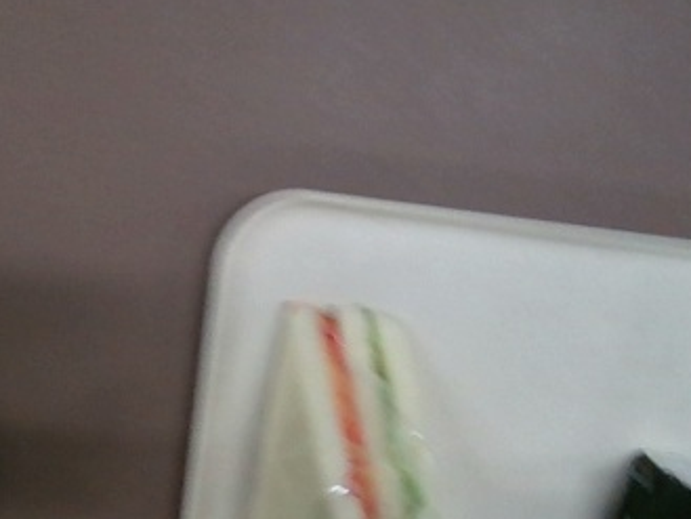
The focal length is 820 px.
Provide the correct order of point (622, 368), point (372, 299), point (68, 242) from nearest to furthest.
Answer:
point (68, 242) → point (372, 299) → point (622, 368)

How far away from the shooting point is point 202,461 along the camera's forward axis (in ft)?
1.128

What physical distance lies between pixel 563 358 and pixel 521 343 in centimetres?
2.0

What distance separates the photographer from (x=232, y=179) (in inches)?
13.18

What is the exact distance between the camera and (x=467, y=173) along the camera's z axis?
352 mm

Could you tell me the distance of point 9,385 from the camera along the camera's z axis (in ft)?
1.073

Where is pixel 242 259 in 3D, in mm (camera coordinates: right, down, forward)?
(-43, 0, 335)

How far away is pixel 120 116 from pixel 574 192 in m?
0.191

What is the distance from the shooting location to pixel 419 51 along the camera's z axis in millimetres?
342

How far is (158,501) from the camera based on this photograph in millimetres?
346

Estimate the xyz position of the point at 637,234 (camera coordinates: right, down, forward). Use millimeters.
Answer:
(122, -10, 369)

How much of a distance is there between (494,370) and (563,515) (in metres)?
0.078

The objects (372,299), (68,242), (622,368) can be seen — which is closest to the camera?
(68,242)

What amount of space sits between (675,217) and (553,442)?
109 millimetres

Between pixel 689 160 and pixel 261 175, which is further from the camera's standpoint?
pixel 689 160

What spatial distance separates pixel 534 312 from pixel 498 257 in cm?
2.9

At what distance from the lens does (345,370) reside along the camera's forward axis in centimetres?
34.7

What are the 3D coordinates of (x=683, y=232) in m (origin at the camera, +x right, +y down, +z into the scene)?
(0.142, -0.010, 0.372)

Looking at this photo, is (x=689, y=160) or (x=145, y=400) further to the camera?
(x=689, y=160)

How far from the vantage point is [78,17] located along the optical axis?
12.43 inches

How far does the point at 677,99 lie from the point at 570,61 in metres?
0.048

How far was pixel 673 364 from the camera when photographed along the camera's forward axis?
1.245 feet

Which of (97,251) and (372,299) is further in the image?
(372,299)
